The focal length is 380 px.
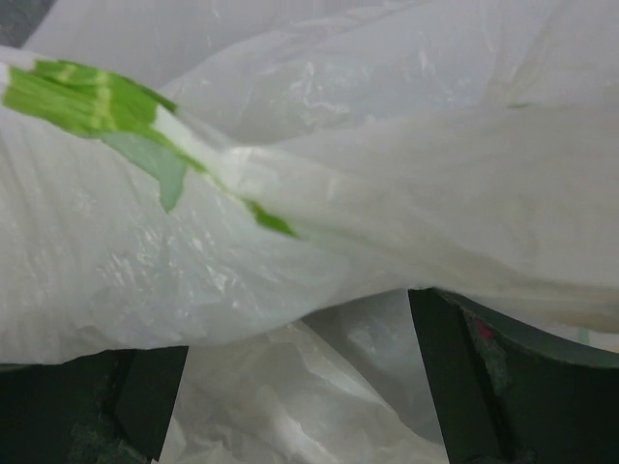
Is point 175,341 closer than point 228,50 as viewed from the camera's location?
Yes

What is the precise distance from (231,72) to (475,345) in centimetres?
15.3

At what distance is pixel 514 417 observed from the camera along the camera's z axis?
76 millimetres

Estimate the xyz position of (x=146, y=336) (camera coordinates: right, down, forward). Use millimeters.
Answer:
(-44, 29, 103)

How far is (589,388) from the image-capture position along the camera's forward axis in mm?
55

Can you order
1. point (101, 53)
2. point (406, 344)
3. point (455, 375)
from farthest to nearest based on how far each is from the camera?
point (101, 53) → point (406, 344) → point (455, 375)

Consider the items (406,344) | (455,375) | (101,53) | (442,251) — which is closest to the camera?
(455,375)

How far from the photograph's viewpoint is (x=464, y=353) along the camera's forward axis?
0.099 metres

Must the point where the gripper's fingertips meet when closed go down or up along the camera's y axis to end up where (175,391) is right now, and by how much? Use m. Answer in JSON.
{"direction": "down", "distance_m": 0.032}

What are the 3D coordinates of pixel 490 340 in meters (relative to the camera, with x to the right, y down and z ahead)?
(0.041, 0.024, 0.085)

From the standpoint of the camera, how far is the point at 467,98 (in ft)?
0.536

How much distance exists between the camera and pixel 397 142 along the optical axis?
0.519 ft

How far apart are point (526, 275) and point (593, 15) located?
0.110 m

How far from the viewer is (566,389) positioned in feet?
0.198

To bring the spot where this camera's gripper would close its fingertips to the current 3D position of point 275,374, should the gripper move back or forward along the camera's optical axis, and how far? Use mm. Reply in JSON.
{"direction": "forward", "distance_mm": 23}

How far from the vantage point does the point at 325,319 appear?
17.4cm

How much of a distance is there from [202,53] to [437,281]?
0.499 ft

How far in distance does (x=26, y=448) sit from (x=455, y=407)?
0.099 m

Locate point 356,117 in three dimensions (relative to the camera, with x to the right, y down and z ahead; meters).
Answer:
(0.022, -0.052, 0.170)

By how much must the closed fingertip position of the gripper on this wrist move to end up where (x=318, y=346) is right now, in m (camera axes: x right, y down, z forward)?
(0.007, 0.031, 0.023)

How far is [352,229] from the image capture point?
14.5 centimetres

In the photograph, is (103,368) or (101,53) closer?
(103,368)

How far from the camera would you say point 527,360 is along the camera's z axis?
0.071 m

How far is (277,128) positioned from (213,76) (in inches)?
1.54

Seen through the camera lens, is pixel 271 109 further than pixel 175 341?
Yes

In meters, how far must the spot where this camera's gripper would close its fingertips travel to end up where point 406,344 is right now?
0.058
